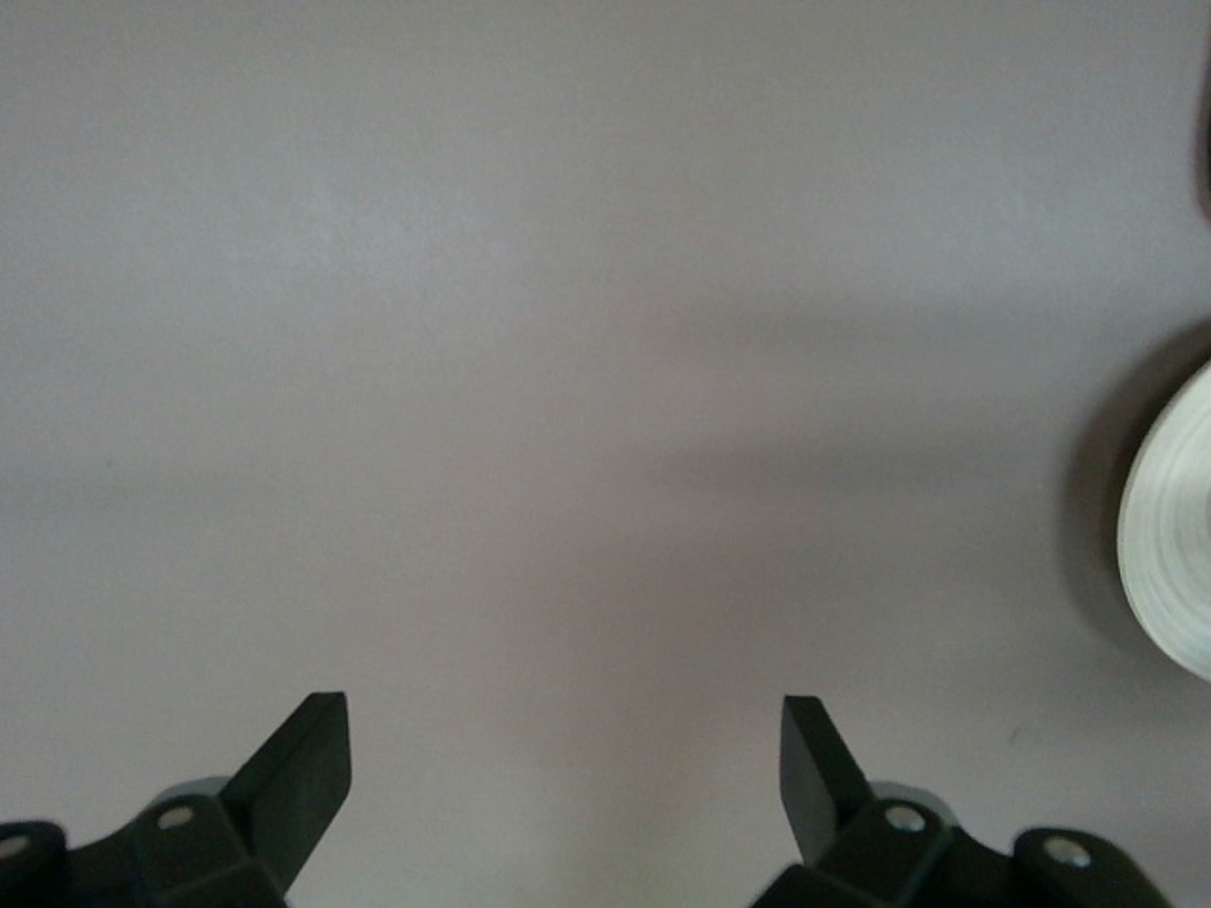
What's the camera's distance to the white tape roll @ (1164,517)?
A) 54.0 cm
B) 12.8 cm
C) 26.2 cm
A) 54.0 cm
